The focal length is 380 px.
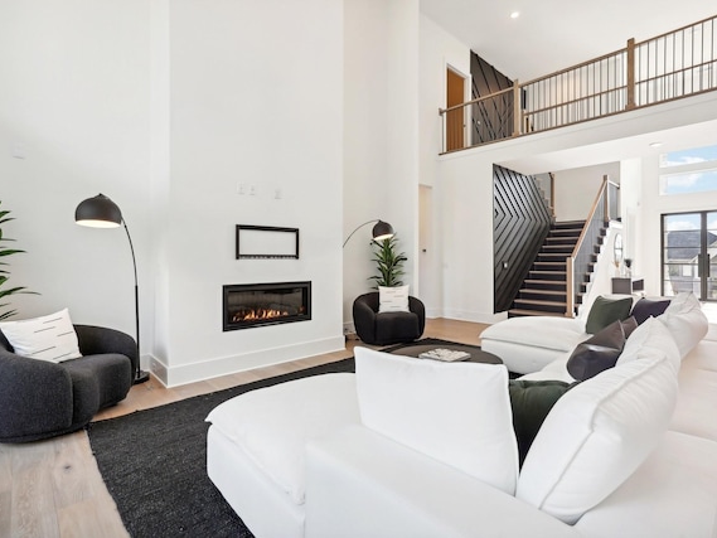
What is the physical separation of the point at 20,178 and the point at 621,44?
1062cm

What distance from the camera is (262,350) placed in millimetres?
4042

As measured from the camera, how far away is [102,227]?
11.3 ft

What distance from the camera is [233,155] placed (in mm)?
3830

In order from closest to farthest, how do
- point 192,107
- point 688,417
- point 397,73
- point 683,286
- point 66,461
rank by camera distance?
point 688,417 < point 66,461 < point 192,107 < point 397,73 < point 683,286

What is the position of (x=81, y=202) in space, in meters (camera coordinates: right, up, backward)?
(-2.28, 0.55, -3.27)

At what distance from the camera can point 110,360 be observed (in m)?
2.93

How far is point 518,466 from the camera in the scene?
959 mm

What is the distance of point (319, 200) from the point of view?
4526 mm

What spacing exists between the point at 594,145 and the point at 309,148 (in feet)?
13.3

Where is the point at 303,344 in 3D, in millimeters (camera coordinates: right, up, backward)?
(-620, -856, -4365)

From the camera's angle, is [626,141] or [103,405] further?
[626,141]

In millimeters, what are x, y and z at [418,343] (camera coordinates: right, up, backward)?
(807, -983, -5027)

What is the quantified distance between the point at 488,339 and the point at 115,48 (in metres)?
4.55

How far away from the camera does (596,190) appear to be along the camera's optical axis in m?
9.45

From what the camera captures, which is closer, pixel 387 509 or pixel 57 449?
pixel 387 509

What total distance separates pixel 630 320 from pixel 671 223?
1084 cm

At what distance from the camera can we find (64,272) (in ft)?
11.6

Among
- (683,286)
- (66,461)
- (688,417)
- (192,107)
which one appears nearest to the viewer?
(688,417)

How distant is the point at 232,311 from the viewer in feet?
12.7

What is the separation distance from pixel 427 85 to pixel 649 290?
873 centimetres

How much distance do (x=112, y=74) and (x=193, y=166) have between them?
1211mm

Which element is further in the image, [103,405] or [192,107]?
[192,107]
